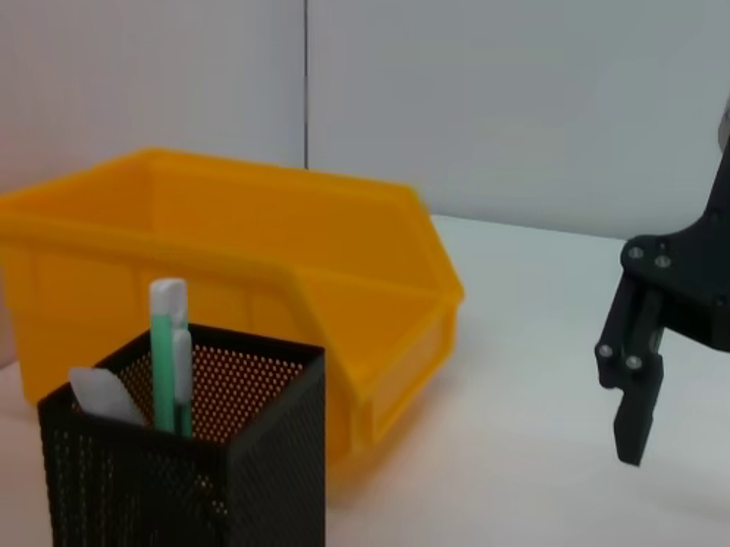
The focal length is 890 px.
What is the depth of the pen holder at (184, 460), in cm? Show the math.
Real span ≈ 9.8 cm
Edge pixels: (41, 435), (325, 435)
Span in pixels = 325 - 41 = 284 px
Depth = focal length · real span / span in pixels = 890 · 9.8 / 284 = 30.7 cm
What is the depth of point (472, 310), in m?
0.649
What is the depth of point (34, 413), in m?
0.492
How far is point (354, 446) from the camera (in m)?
0.412
